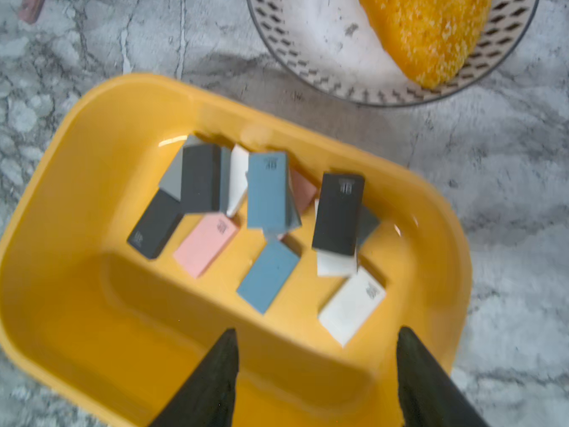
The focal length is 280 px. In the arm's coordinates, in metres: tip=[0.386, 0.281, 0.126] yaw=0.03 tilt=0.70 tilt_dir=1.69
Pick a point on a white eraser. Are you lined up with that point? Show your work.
White eraser: at (358, 297)
Going straight down, the gripper lands at: (331, 302)
Error right in the picture ≈ 0.018 m
Error up in the picture ≈ 0.003 m
Picture right, in the arm's axes = (cos(yaw), sin(yaw)) = (cos(0.03), sin(0.03)) = (1.000, 0.030)
Picture up, in the arm's axes = (-sin(yaw), cos(yaw)) = (-0.030, 1.000)
Move = error right × picture right + error up × picture up = 0.018 × (1.000, 0.030) + 0.003 × (-0.030, 1.000) = (0.018, 0.004) m
New position = tip + move = (0.386, 0.281) + (0.018, 0.004) = (0.404, 0.285) m
Distance to move = √(0.018² + 0.004²) = 0.018 m
Lined up (within 0.02 m)? 0.018 < 0.02, so yes
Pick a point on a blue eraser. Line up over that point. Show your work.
Blue eraser: at (276, 262)
Going straight down, the gripper lands at: (331, 302)
Error right in the picture ≈ -0.038 m
Error up in the picture ≈ 0.023 m
Picture right, in the arm's axes = (cos(yaw), sin(yaw)) = (cos(0.03), sin(0.03)) = (1.000, 0.030)
Picture up, in the arm's axes = (-sin(yaw), cos(yaw)) = (-0.030, 1.000)
Move = error right × picture right + error up × picture up = -0.038 × (1.000, 0.030) + 0.023 × (-0.030, 1.000) = (-0.039, 0.022) m
New position = tip + move = (0.386, 0.281) + (-0.039, 0.022) = (0.347, 0.303) m
Distance to move = √((-0.039)² + 0.022²) = 0.045 m
Lined up to begin with (within 0.02 m)? 0.045 ≥ 0.02, so no
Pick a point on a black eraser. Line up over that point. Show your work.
Black eraser: at (155, 227)
Going straight down, the gripper lands at: (331, 302)
Error right in the picture ≈ -0.132 m
Error up in the picture ≈ 0.046 m
Picture right, in the arm's axes = (cos(yaw), sin(yaw)) = (cos(0.03), sin(0.03)) = (1.000, 0.030)
Picture up, in the arm's axes = (-sin(yaw), cos(yaw)) = (-0.030, 1.000)
Move = error right × picture right + error up × picture up = -0.132 × (1.000, 0.030) + 0.046 × (-0.030, 1.000) = (-0.133, 0.042) m
New position = tip + move = (0.386, 0.281) + (-0.133, 0.042) = (0.253, 0.323) m
Distance to move = √((-0.133)² + 0.042²) = 0.139 m
Lined up to begin with (within 0.02 m)? 0.139 ≥ 0.02, so no
